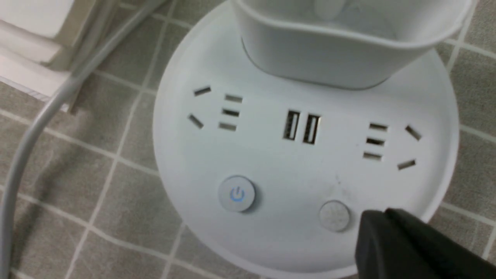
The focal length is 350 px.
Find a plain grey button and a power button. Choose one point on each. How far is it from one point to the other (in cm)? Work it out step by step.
Plain grey button: at (334, 216), depth ≈ 14.6 cm
Power button: at (236, 193), depth ≈ 14.8 cm
Difference across the image ≈ 4.2 cm
Depth difference = 14.8 - 14.6 = 0.2 cm
Straight-line distance = sqrt(difference across the image^2 + depth difference^2) = sqrt(4.2^2 + 0.2^2) = 4.2 cm
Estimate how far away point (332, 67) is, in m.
0.127
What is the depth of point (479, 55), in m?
0.177
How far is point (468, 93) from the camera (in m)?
0.176
